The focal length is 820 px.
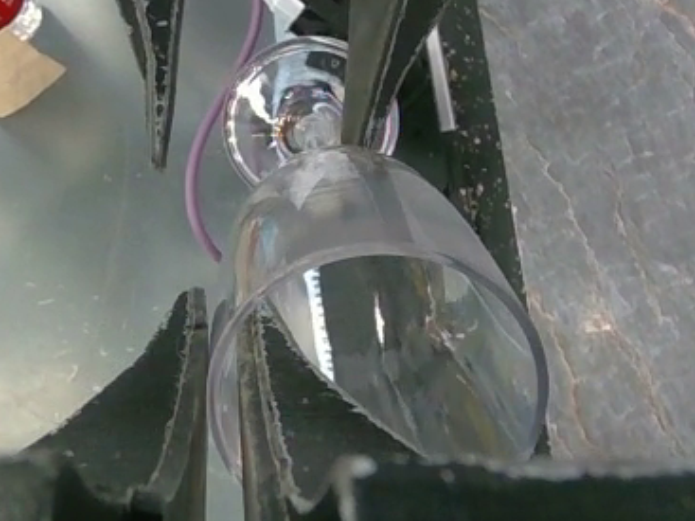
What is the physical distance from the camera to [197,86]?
67.1 centimetres

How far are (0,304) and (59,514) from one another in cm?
68.3

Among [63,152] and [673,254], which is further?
[63,152]

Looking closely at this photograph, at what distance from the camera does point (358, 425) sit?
0.286 ft

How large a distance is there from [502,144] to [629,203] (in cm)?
9.1

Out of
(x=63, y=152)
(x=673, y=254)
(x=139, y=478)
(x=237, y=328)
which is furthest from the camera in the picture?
(x=63, y=152)

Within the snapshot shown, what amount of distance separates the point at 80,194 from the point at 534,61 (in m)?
0.38

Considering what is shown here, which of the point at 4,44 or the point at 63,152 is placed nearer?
the point at 4,44

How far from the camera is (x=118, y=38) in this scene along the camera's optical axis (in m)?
0.71

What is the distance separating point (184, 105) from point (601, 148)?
32.4cm

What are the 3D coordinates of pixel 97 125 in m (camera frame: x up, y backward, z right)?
(0.117, -0.687, -0.218)

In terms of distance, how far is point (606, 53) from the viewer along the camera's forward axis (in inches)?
23.13

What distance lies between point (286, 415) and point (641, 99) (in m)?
0.54

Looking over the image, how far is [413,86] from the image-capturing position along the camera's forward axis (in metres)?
0.61

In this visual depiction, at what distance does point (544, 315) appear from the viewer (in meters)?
0.55

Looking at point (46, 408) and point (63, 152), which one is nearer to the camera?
point (46, 408)

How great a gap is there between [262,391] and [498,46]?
1.826 feet

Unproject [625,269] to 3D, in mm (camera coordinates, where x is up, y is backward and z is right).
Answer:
(-5, -539, 171)

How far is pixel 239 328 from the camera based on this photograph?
0.396 ft

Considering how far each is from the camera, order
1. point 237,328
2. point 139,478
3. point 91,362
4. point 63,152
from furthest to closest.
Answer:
point 63,152, point 91,362, point 237,328, point 139,478

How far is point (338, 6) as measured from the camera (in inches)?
18.85

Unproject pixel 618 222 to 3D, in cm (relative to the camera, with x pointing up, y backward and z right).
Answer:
(2.5, -55.0, 17.0)

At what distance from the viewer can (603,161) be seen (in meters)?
0.56
